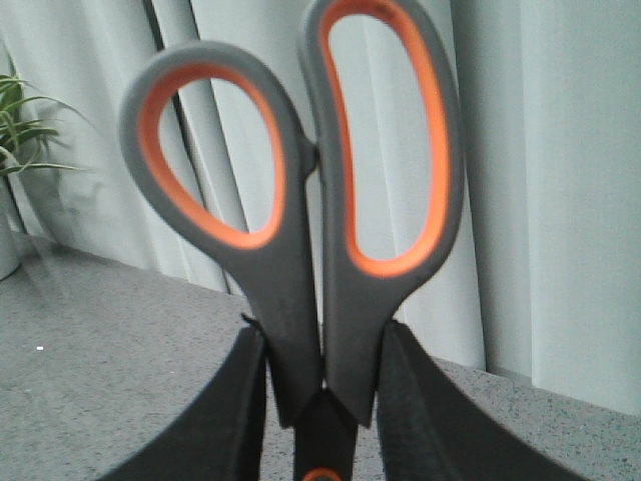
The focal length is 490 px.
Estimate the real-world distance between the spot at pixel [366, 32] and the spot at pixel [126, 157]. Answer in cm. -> Around 29.0cm, point to point.
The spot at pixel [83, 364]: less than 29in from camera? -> Yep.
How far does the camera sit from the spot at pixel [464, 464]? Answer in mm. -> 62mm or so.
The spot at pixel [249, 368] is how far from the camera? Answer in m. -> Close to 0.092m.
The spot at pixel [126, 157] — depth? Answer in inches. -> Around 4.4in.
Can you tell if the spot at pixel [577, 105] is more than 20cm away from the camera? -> Yep.
